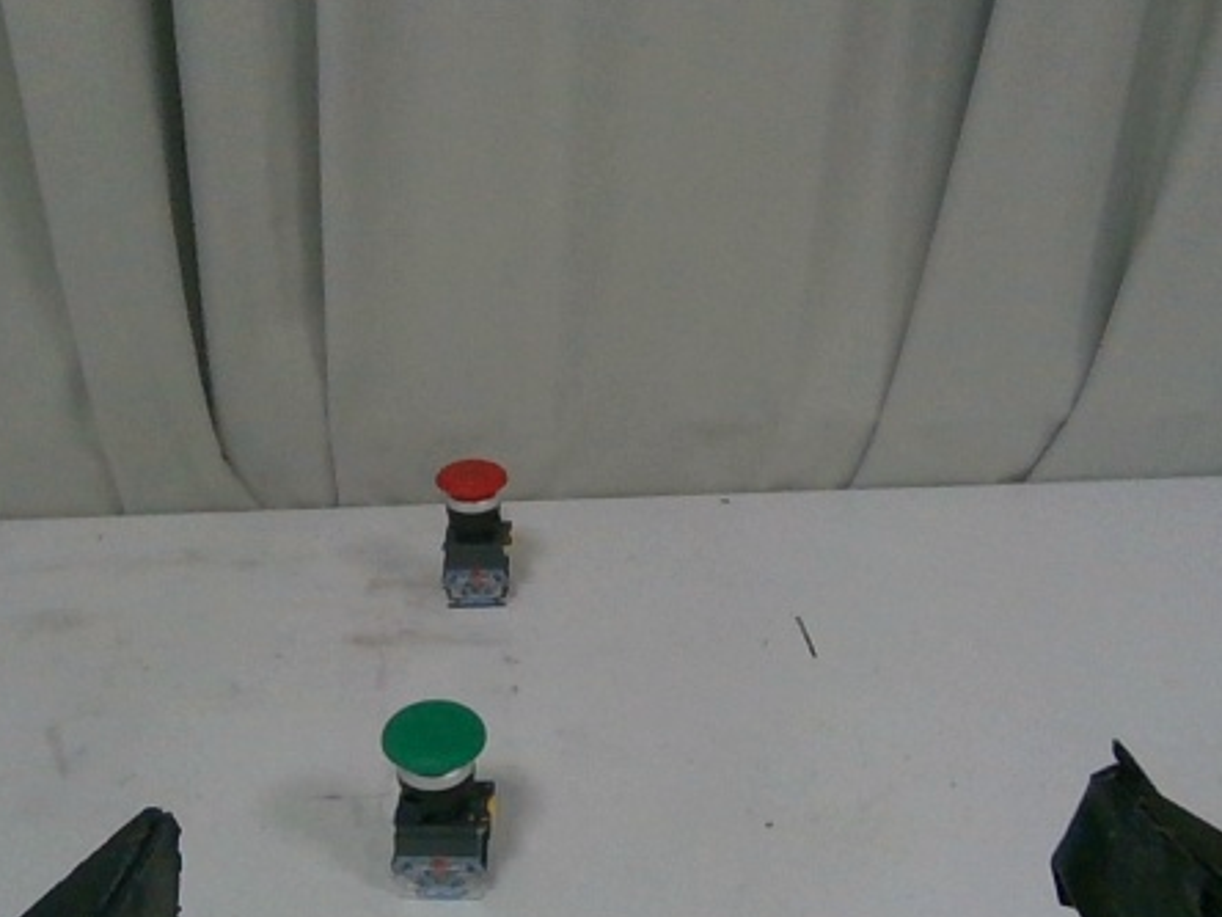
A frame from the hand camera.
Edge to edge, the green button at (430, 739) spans 3.7 centimetres.
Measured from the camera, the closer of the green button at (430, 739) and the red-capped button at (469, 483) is the green button.
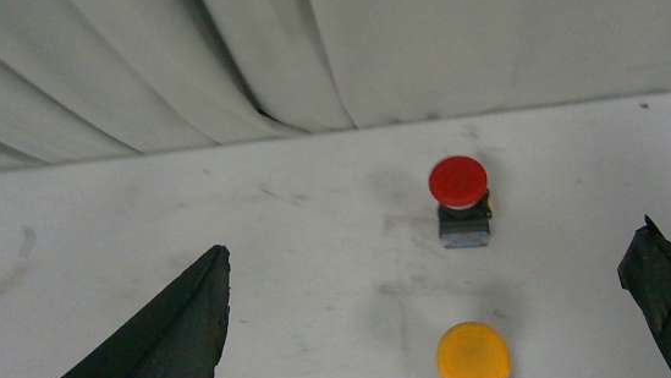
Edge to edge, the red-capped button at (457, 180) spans 3.6 centimetres.
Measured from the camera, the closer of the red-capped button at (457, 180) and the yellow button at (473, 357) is the yellow button.
